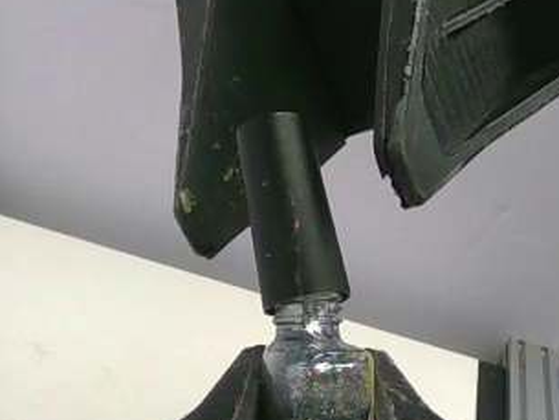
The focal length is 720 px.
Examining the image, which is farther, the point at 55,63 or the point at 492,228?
the point at 55,63

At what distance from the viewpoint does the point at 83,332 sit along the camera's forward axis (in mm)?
756

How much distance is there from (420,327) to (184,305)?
29.8cm

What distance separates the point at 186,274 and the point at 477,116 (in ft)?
2.442

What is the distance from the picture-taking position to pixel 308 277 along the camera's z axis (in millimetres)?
127

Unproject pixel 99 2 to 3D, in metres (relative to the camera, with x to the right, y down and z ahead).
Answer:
(-0.192, -0.221, 0.811)

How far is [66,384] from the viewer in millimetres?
691

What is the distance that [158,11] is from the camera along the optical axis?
0.797 meters

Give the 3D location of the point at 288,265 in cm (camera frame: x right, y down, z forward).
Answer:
(0.2, 1.0, 12.8)

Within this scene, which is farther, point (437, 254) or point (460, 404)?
point (437, 254)

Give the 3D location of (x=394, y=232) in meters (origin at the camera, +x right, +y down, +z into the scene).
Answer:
(0.136, 0.027, 0.842)

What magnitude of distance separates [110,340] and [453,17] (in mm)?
668

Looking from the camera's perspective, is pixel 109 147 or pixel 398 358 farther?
pixel 109 147

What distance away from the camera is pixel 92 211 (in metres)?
0.944

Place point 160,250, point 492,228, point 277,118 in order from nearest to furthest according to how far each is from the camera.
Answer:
point 277,118 < point 492,228 < point 160,250

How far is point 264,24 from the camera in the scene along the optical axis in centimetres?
18.2

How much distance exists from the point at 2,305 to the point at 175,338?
0.605 ft

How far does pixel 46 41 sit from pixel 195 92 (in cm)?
74.0

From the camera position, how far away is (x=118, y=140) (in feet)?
2.906

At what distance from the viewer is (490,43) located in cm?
15.5

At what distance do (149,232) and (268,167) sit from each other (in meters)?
0.818

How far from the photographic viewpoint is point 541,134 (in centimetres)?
74.1

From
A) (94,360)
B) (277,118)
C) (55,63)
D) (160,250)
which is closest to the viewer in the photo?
(277,118)
